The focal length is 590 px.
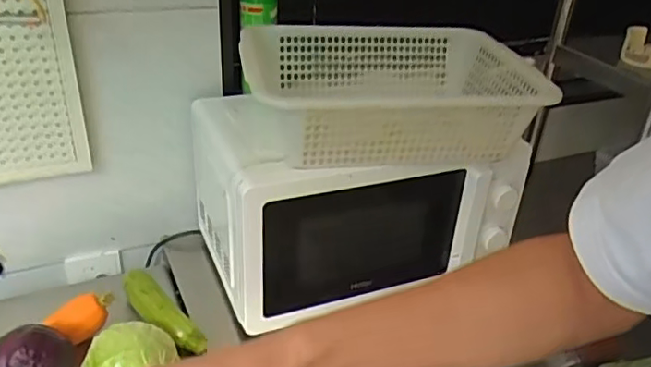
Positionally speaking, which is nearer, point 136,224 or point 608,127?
point 136,224

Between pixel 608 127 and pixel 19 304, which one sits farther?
pixel 608 127

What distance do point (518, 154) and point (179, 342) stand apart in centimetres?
53.7

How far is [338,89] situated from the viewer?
0.954 metres

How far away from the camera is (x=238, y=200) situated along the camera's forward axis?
71.9 cm

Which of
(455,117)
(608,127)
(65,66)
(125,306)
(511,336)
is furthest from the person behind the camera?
(608,127)

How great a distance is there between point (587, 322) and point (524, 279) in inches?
2.59

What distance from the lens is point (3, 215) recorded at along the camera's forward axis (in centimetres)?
87.5

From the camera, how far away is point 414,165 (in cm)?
77.2

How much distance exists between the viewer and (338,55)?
93.5cm

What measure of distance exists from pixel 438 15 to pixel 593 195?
914mm

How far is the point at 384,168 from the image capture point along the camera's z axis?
0.759 m

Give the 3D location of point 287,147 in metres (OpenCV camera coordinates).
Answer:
(-0.049, -0.046, 0.773)

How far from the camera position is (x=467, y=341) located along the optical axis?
1.305 feet

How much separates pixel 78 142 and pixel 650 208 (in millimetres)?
741

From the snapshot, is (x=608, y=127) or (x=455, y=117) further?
(x=608, y=127)

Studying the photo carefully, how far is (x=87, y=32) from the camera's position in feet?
2.649

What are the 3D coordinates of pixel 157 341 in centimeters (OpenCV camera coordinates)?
(-20.9, 19.7, 73.8)

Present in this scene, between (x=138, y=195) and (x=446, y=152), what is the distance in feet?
1.602

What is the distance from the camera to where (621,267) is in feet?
1.143

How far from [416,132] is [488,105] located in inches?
3.52

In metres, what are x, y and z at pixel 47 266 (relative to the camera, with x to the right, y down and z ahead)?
(-0.430, 0.129, 0.929)

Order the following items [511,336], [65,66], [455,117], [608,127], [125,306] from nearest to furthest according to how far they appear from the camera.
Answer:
1. [511,336]
2. [455,117]
3. [65,66]
4. [125,306]
5. [608,127]
